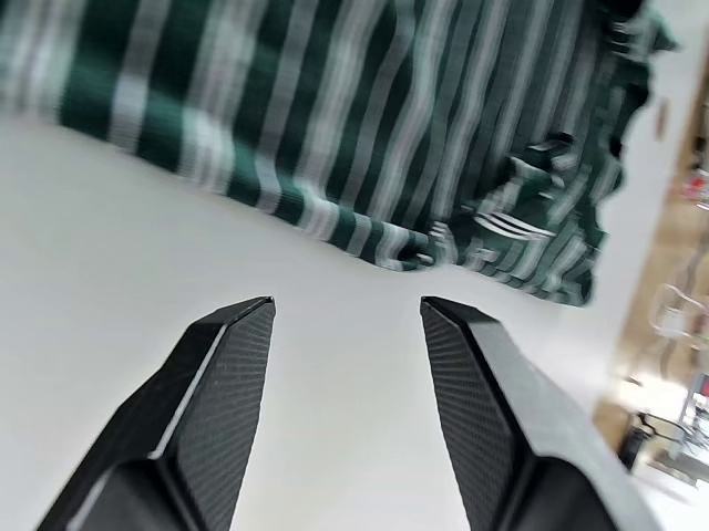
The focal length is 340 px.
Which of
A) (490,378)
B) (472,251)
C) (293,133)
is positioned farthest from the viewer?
(472,251)

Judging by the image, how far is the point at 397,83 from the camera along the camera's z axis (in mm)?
154

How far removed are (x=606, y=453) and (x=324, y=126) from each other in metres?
0.14

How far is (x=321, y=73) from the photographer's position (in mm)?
136

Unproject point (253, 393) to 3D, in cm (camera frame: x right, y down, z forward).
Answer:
(-2.6, 2.8, 8.9)

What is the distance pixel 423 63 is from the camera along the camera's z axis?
0.16m

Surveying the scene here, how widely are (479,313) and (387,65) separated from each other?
12.6 cm

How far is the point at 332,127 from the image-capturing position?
0.15 metres

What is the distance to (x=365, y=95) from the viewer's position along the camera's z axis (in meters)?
0.15

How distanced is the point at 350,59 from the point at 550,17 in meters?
0.15

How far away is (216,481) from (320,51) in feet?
0.48

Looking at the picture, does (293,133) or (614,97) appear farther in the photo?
(614,97)

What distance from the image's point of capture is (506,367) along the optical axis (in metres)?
0.06

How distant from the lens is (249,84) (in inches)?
4.93

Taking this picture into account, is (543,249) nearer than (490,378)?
No

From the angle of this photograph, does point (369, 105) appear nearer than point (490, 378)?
No

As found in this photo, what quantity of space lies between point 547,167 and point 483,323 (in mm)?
205

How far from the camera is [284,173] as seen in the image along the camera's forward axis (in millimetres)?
143

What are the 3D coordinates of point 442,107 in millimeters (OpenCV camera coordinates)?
(47, -94, 177)

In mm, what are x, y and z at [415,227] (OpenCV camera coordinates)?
(36, -33, 190)

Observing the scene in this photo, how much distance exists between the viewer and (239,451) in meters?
0.08

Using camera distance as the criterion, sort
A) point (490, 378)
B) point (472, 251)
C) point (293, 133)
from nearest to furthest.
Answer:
point (490, 378) < point (293, 133) < point (472, 251)

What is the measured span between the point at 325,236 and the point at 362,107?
0.06m
